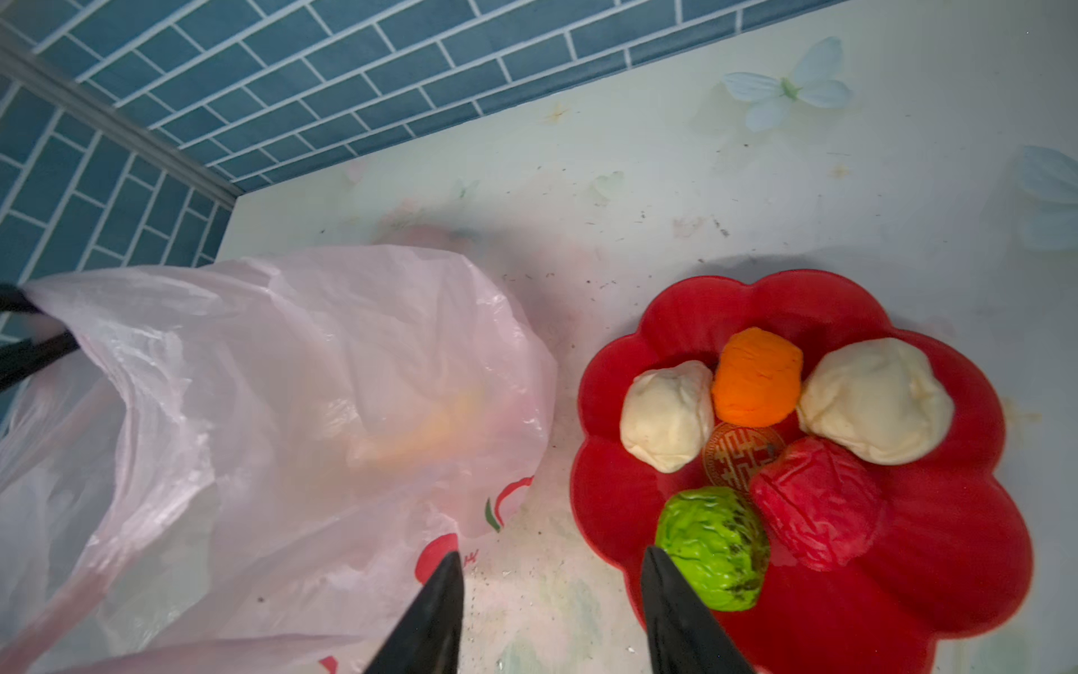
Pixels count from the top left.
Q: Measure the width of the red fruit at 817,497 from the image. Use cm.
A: ~6.4 centimeters.
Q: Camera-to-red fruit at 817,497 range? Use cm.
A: ~21.9 centimeters.
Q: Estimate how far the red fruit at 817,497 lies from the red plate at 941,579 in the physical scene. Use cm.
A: ~7.8 centimeters.
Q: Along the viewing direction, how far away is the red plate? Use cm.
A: ~21.2 centimeters.
